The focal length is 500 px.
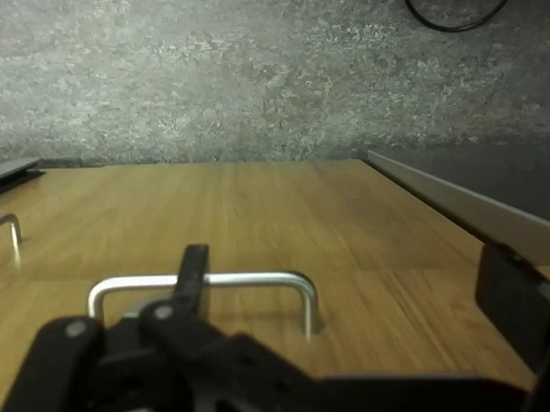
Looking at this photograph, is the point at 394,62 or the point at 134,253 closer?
the point at 134,253

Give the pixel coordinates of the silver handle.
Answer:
(254,280)

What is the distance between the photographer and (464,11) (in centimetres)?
94.6

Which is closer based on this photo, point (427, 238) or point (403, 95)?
point (427, 238)

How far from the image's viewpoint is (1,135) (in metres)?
0.942

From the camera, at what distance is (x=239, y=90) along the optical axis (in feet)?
3.138

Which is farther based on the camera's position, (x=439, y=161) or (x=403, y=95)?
(x=403, y=95)

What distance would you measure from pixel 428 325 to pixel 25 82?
91.4 centimetres

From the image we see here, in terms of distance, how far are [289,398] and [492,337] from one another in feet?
0.625

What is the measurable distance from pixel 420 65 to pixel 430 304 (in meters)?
0.787

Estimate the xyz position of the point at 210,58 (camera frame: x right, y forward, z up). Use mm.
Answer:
(-123, 937, 279)

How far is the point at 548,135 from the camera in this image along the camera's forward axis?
101.8 centimetres

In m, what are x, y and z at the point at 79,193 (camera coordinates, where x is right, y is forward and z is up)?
(-0.265, 0.661, 0.017)

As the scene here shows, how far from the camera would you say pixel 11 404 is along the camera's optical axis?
0.085 m

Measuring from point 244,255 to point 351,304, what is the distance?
16.4 cm

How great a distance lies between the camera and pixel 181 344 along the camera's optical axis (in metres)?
0.102

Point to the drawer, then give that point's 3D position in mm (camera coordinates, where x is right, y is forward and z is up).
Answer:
[386,333], at (53, 246, -62)

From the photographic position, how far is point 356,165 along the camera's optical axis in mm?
834

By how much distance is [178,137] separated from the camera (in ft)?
3.184
